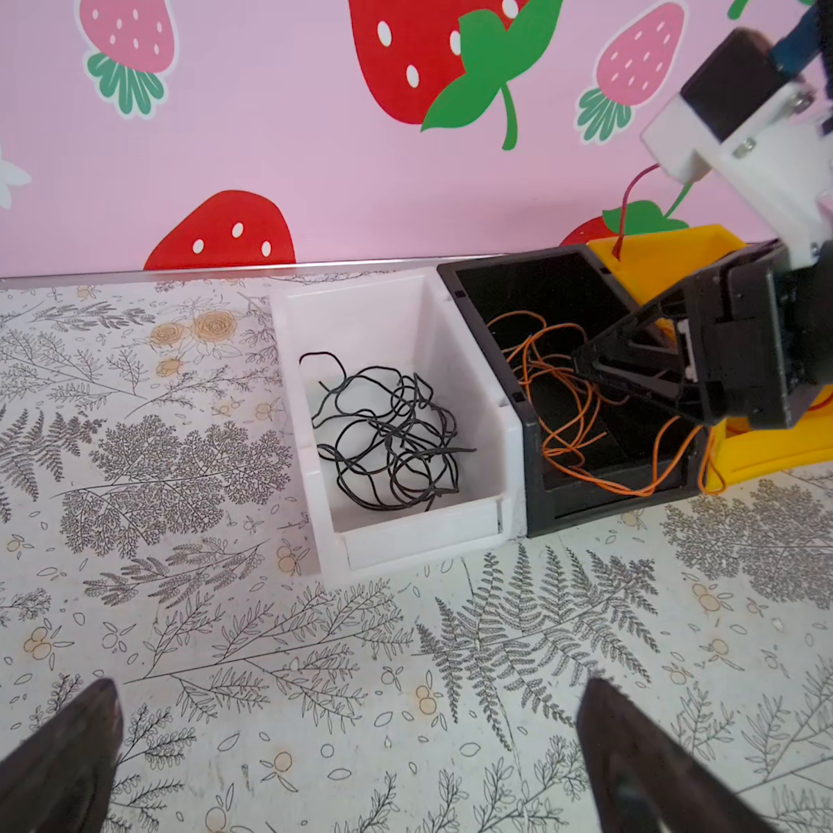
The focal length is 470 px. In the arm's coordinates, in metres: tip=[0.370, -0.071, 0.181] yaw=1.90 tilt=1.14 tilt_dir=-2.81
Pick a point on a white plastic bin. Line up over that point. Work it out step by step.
White plastic bin: pixel (383, 319)
Going straight down, the gripper lands at: (350, 783)
Offset right in the image ≈ 0.025 m
Offset up in the image ≈ 0.259 m
Image right, in the arm's axes = (cos(yaw), sin(yaw)) = (cos(1.90), sin(1.90)) = (-0.323, 0.946)
Image up, in the arm's axes = (-sin(yaw), cos(yaw)) = (-0.946, -0.323)
Move = offset right × image right + offset up × image up = 0.025 × (-0.323, 0.946) + 0.259 × (-0.946, -0.323) = (-0.253, -0.060) m
Goal = tip + move = (0.370, -0.071) + (-0.253, -0.060) = (0.117, -0.131) m
Distance to move = √((-0.253)² + (-0.060)²) = 0.260 m
Lined up to begin with (within 0.02 m)? 0.260 ≥ 0.02, so no
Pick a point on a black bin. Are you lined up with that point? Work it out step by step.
Black bin: pixel (559, 284)
Going straight down, the gripper lands at: (350, 783)
Offset right in the image ≈ 0.165 m
Offset up in the image ≈ 0.294 m
Image right, in the arm's axes = (cos(yaw), sin(yaw)) = (cos(1.90), sin(1.90)) = (-0.323, 0.946)
Image up, in the arm's axes = (-sin(yaw), cos(yaw)) = (-0.946, -0.323)
Move = offset right × image right + offset up × image up = 0.165 × (-0.323, 0.946) + 0.294 × (-0.946, -0.323) = (-0.331, 0.061) m
Goal = tip + move = (0.370, -0.071) + (-0.331, 0.061) = (0.039, -0.010) m
Distance to move = √((-0.331)² + 0.061²) = 0.337 m
Lined up (within 0.02 m)? 0.337 ≥ 0.02, so no
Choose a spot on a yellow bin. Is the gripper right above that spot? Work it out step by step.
Yellow bin: pixel (666, 255)
Going straight down, the gripper lands at: (350, 783)
Offset right in the image ≈ 0.252 m
Offset up in the image ≈ 0.316 m
Image right, in the arm's axes = (cos(yaw), sin(yaw)) = (cos(1.90), sin(1.90)) = (-0.323, 0.946)
Image up, in the arm's axes = (-sin(yaw), cos(yaw)) = (-0.946, -0.323)
Move = offset right × image right + offset up × image up = 0.252 × (-0.323, 0.946) + 0.316 × (-0.946, -0.323) = (-0.380, 0.136) m
Goal = tip + move = (0.370, -0.071) + (-0.380, 0.136) = (-0.010, 0.065) m
Distance to move = √((-0.380)² + 0.136²) = 0.404 m
Lined up (within 0.02 m)? 0.404 ≥ 0.02, so no
